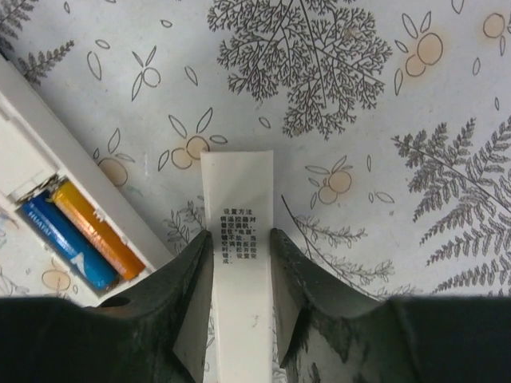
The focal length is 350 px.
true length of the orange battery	4.3 centimeters
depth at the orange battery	12.0 centimeters
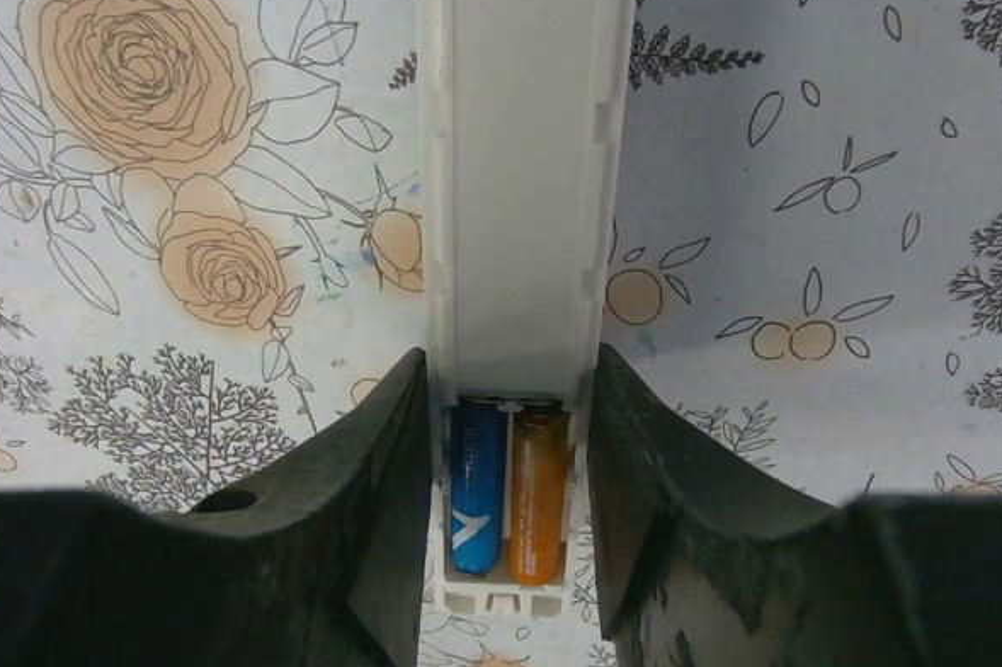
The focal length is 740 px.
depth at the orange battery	13.1 centimeters
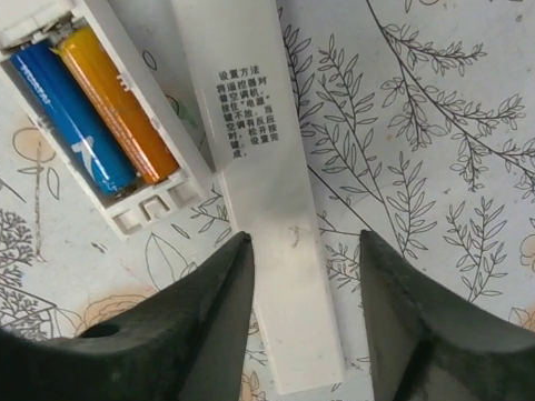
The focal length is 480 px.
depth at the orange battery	11.9 centimeters
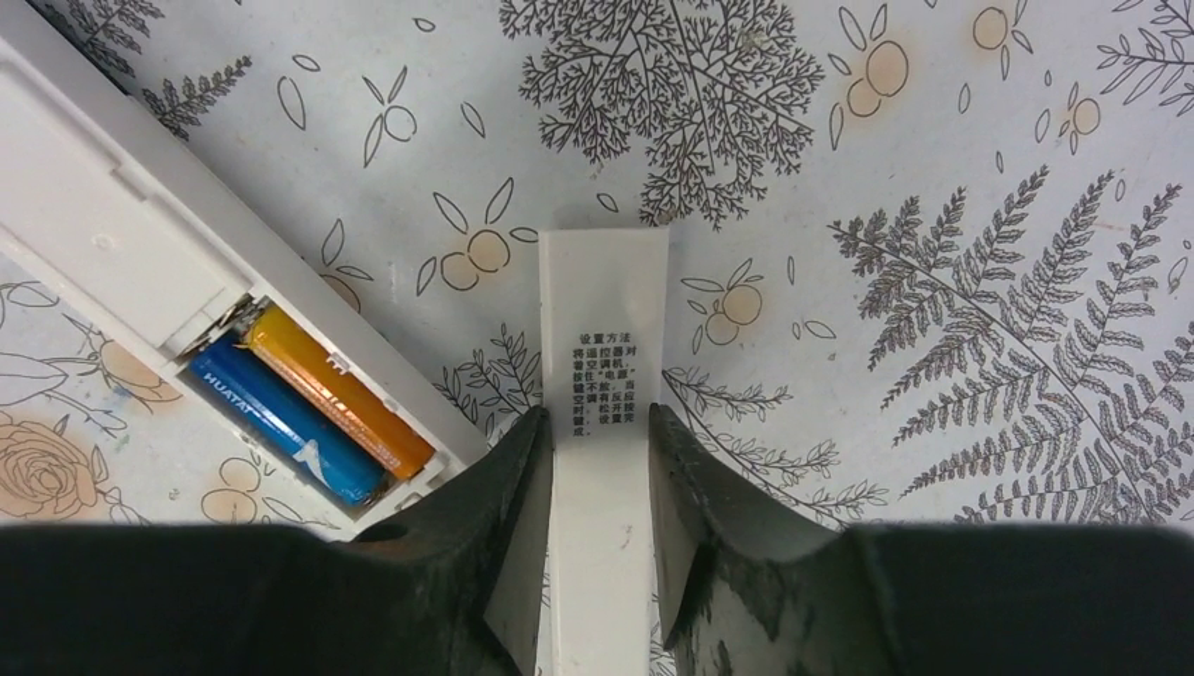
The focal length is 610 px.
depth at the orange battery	11.4 centimeters
